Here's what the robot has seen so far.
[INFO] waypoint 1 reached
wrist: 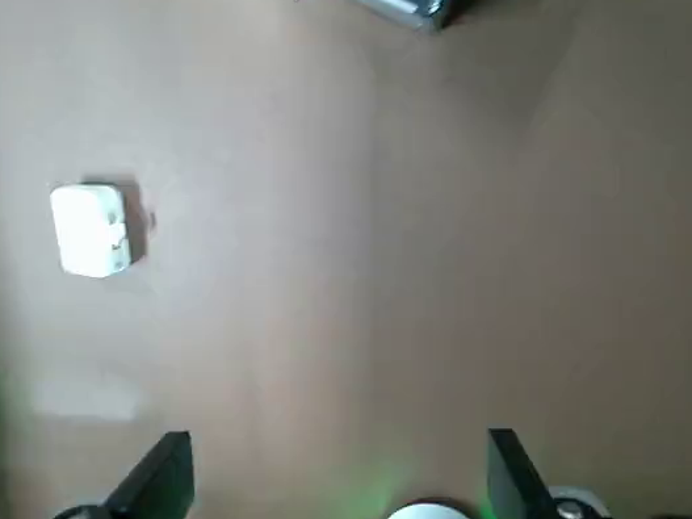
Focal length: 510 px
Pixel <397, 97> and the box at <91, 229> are 39.4 cm apart.
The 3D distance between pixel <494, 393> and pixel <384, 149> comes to 33.3 cm.
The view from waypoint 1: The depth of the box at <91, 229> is 62.4 cm.
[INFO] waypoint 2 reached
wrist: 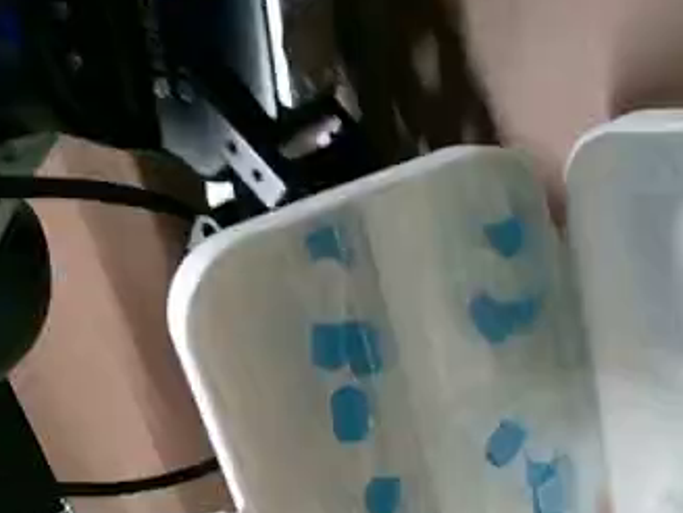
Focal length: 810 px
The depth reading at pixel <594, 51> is 16.3 cm.
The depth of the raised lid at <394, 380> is 16.5 cm.
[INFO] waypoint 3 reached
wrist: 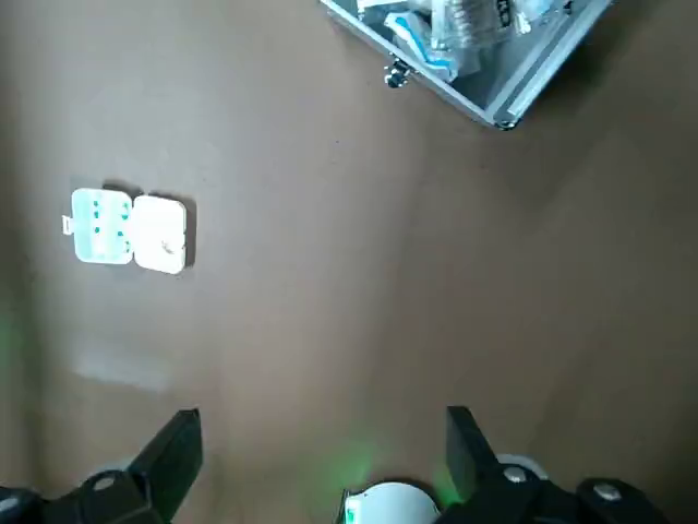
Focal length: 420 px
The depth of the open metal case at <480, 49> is 49.4 cm.
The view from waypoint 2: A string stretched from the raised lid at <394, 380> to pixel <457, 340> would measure 1.6 cm.
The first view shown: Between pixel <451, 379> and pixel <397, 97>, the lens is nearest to pixel <397, 97>.
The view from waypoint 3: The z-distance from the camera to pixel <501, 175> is 54.7 cm.
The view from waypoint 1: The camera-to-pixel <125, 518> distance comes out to 10.8 cm.
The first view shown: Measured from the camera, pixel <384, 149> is 56.8 cm away.
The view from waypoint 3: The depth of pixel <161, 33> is 53.5 cm.
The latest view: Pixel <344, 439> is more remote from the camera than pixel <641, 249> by 16.7 cm.
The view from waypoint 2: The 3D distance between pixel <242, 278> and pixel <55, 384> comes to 80.4 cm.
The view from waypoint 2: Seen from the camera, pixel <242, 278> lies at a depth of 15.2 cm.
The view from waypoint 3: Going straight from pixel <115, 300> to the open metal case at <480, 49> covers 64.8 cm.
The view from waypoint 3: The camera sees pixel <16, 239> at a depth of 66.5 cm.
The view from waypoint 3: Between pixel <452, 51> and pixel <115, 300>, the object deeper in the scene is pixel <115, 300>.
